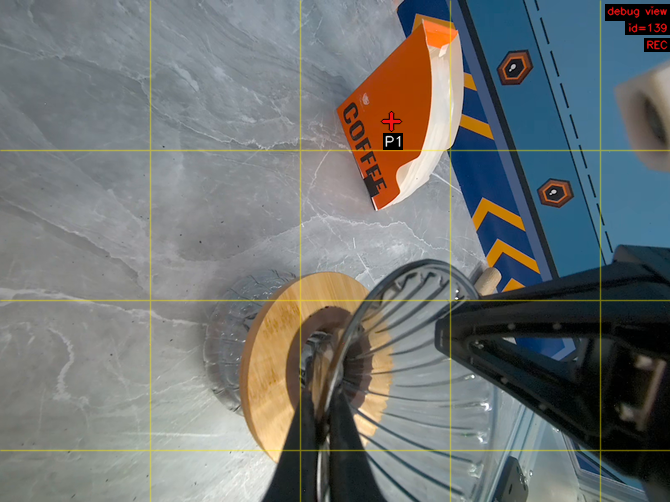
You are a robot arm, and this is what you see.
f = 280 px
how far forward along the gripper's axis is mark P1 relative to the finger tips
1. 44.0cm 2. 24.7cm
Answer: 2
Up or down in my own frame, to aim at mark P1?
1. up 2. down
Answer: 1
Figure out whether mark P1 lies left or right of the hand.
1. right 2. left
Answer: 1
